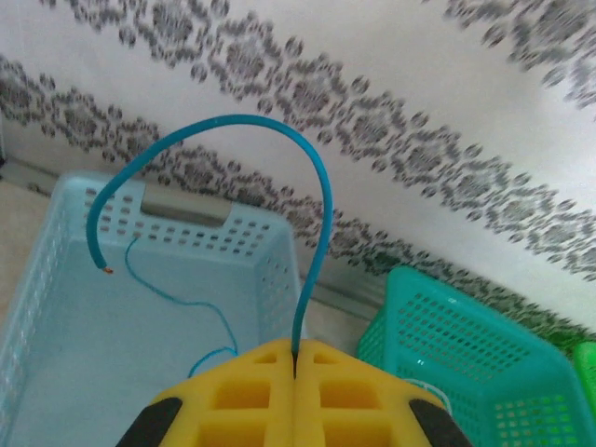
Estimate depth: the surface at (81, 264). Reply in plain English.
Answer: Depth: 0.333 metres.
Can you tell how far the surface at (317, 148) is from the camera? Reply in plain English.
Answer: About 0.340 metres from the camera.
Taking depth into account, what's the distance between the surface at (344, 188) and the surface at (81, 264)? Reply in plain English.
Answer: Best guess: 0.259 metres.
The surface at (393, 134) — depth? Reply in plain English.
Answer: 0.320 metres from the camera.
